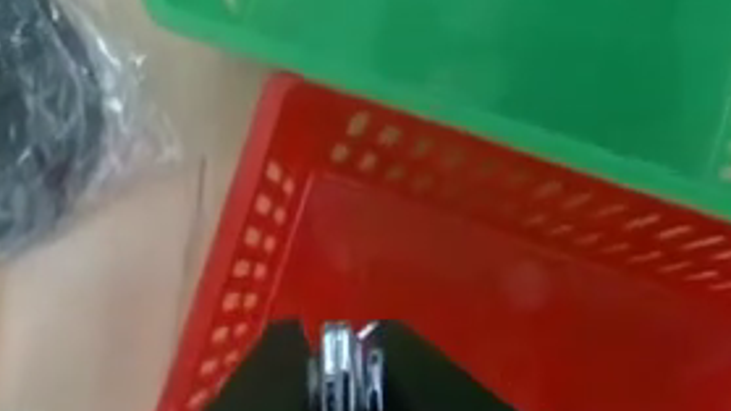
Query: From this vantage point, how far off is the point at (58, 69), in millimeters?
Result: 204 mm.
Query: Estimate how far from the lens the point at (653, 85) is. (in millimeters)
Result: 229 mm.
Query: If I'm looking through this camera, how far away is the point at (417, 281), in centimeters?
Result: 21.9 cm.
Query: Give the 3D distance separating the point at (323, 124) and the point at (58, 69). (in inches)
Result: 2.8 in.
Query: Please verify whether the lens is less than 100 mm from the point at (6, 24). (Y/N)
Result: N.
